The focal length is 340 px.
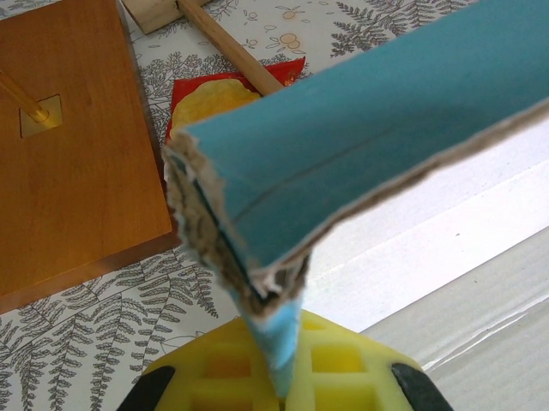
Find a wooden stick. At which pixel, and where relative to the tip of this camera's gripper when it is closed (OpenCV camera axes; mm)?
[227, 46], offset (-32, -132, 109)

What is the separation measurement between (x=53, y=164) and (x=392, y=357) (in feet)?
0.639

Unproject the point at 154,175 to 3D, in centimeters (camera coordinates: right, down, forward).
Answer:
(-6.4, -1.6, 17.3)

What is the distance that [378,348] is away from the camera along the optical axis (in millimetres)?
70

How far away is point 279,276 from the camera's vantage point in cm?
5.4

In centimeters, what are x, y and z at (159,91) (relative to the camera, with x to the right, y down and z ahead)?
(-7.8, -7.7, 22.2)

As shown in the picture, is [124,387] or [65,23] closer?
[124,387]

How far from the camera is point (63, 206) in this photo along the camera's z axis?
171mm

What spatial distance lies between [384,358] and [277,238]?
0.034 m

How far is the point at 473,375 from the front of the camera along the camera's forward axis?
5.46 inches

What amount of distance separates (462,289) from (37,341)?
0.675ft

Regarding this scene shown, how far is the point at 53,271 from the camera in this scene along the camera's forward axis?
157 mm

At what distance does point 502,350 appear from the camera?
0.464 ft

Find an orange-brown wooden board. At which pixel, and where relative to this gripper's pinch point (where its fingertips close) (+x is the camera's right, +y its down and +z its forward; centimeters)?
(77, 155), offset (-11.3, -6.3, 9.0)

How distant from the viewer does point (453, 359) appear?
0.142 m

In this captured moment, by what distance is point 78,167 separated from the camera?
18.0 centimetres

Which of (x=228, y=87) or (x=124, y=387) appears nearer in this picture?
(x=124, y=387)

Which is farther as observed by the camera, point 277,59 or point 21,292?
point 277,59

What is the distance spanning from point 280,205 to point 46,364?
0.543 ft

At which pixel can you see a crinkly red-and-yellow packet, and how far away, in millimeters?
(214,98), 188 millimeters
